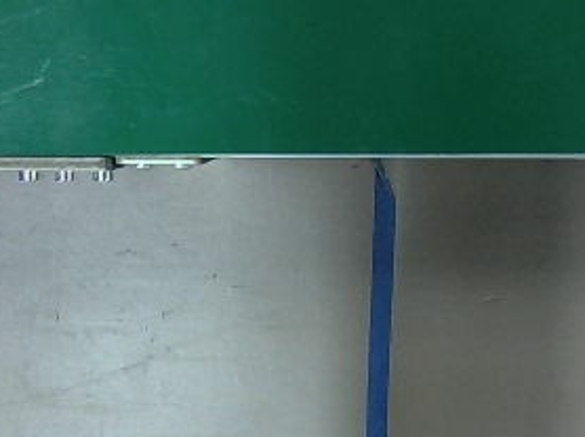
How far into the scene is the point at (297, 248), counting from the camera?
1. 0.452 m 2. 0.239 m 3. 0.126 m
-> 1. 0.452 m
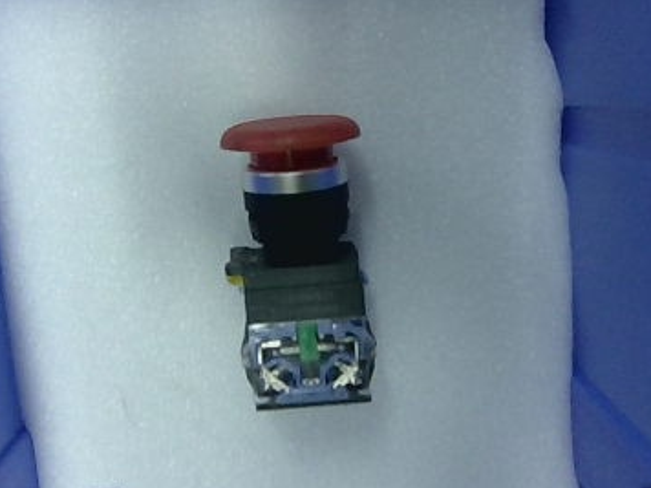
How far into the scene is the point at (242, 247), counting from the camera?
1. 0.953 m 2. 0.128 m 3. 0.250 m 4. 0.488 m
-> 3. 0.250 m
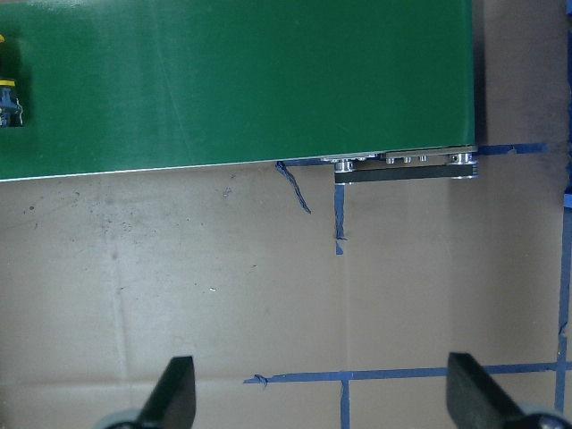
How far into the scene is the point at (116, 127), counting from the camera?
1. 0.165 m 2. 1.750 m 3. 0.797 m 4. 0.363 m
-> 4. 0.363 m
